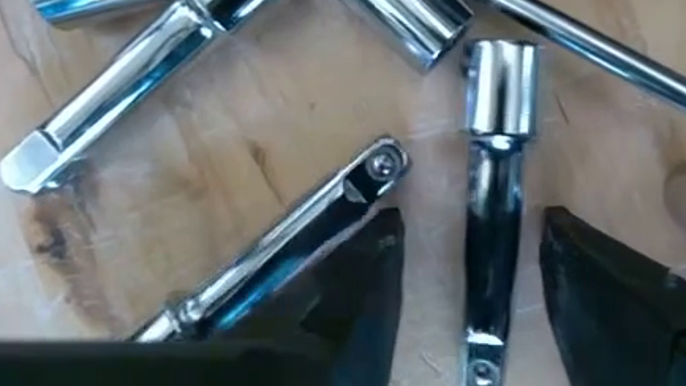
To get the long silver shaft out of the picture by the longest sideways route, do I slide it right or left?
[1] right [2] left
[2]
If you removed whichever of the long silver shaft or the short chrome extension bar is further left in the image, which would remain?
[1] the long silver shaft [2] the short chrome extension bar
[1]
